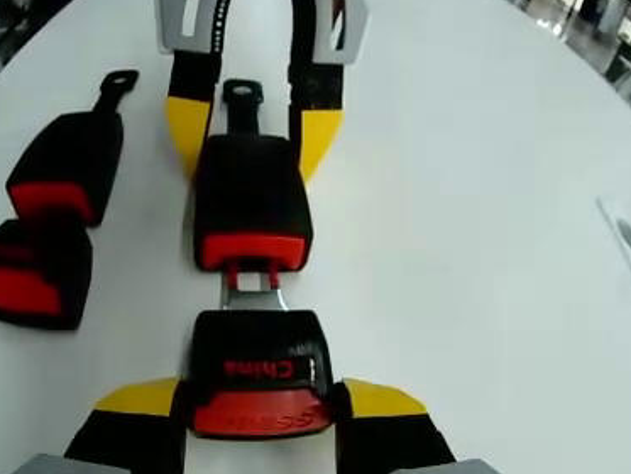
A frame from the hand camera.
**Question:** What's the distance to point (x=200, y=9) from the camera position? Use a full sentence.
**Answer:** The image puts point (x=200, y=9) at a depth of 0.129m.

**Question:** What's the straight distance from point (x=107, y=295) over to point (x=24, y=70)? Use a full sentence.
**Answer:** Point (x=24, y=70) lies at a distance from point (x=107, y=295) of about 0.270m.

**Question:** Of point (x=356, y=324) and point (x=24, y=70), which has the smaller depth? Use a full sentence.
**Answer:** Of point (x=356, y=324) and point (x=24, y=70), the lower depth value goes to point (x=356, y=324).

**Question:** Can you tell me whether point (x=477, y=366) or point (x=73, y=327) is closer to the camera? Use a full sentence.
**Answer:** Comparing how far point (x=477, y=366) and point (x=73, y=327) are from the camera, the nearer is point (x=73, y=327).

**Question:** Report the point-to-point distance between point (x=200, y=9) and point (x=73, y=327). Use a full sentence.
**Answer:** The segment joining point (x=200, y=9) and point (x=73, y=327) has a length of 0.150m.

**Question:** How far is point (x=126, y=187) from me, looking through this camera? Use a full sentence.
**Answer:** The camera sees point (x=126, y=187) at a depth of 0.178m.

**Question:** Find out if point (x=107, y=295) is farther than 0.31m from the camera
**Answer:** No.

